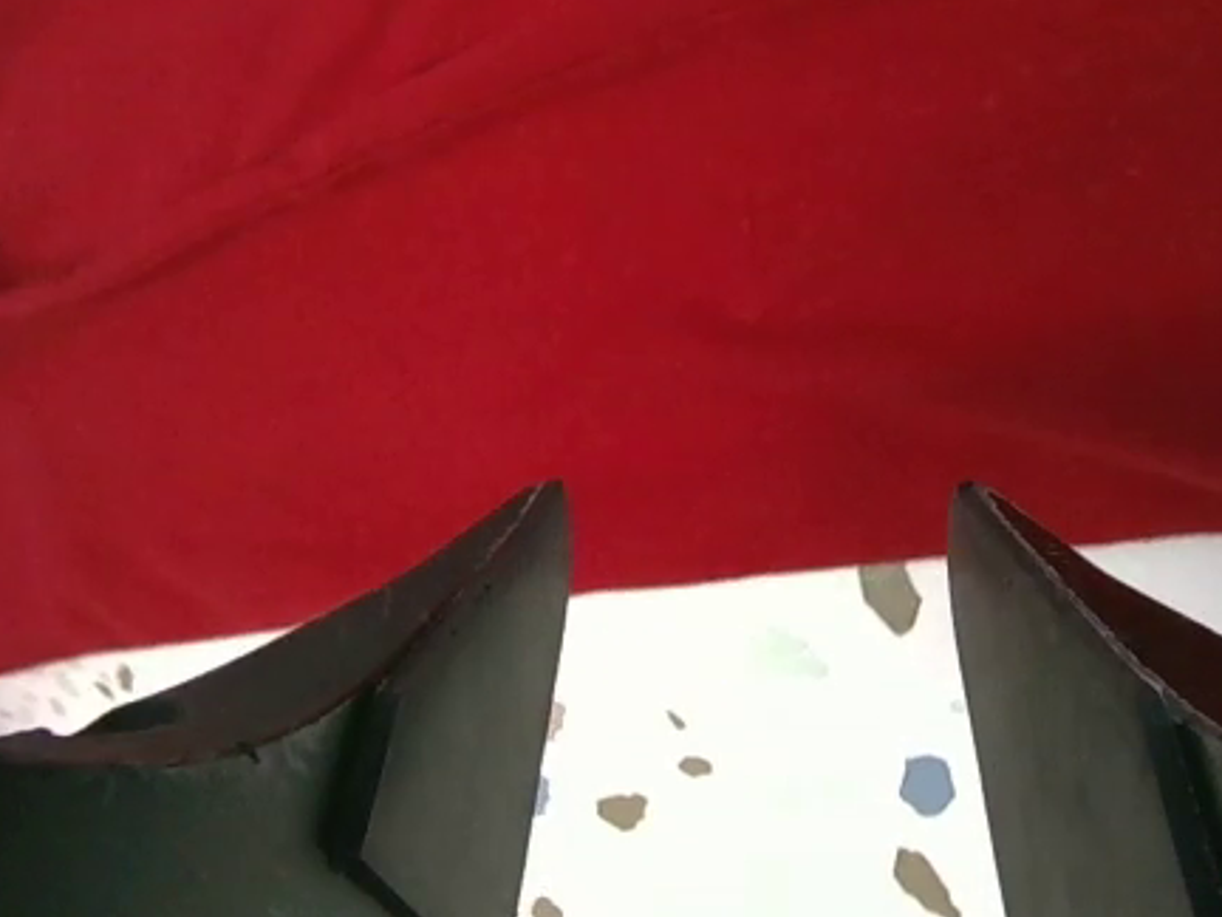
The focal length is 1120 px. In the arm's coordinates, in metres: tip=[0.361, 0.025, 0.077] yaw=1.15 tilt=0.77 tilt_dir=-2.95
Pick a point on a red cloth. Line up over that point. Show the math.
Red cloth: pixel (773, 114)
Where the gripper would land: (931, 397)
Gap right in the picture: about -0.030 m
Gap up in the picture: about 0.050 m
Picture right, in the arm's axes = (cos(yaw), sin(yaw)) = (cos(1.15), sin(1.15)) = (0.408, 0.913)
Picture up, in the arm's axes = (-sin(yaw), cos(yaw)) = (-0.913, 0.408)
Move = gap right * picture right + gap up * picture up = -0.030 * (0.408, 0.913) + 0.050 * (-0.913, 0.408) = (-0.058, -0.007) m
Goal = tip + move = (0.361, 0.025) + (-0.058, -0.007) = (0.303, 0.018) m
Distance to move = sqrt((-0.058)^2 + (-0.007)^2) = 0.058 m
Lined up to begin with (within 0.02 m)? 0.058 >= 0.02, so no
